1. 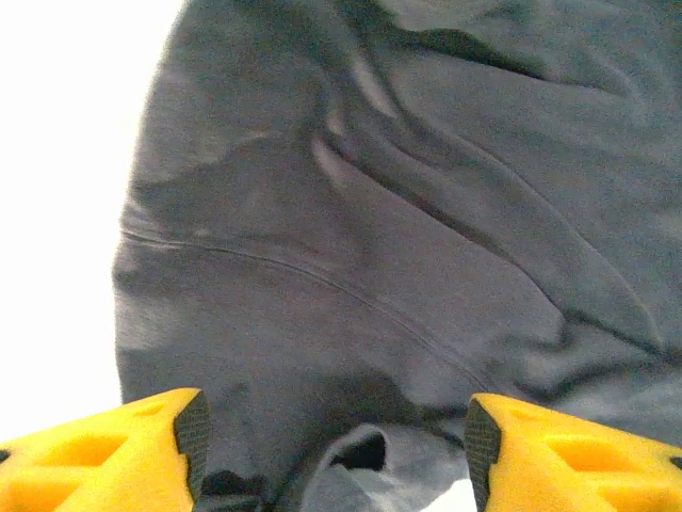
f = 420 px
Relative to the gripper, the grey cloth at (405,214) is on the right.
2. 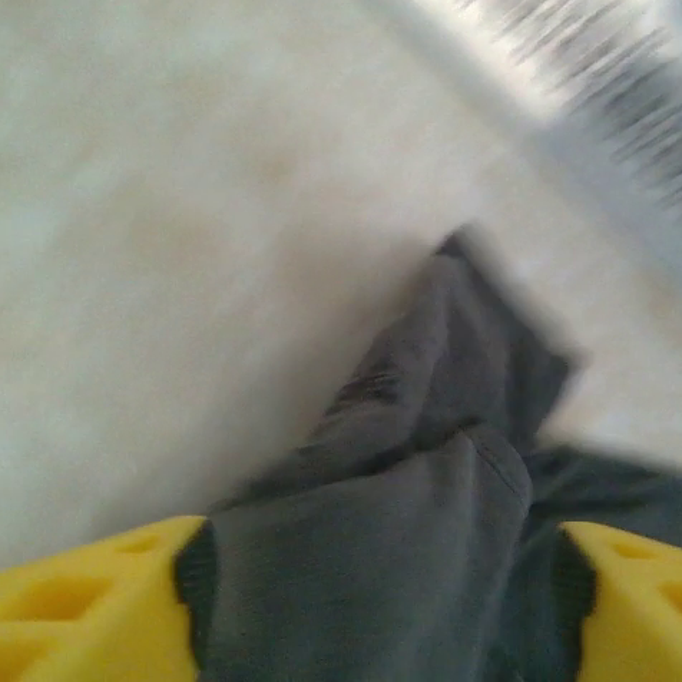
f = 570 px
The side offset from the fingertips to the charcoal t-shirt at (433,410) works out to 2.5 centimetres right.
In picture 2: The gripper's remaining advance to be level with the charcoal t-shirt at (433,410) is 17.4 centimetres.
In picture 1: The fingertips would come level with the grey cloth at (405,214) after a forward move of 13.7 centimetres.
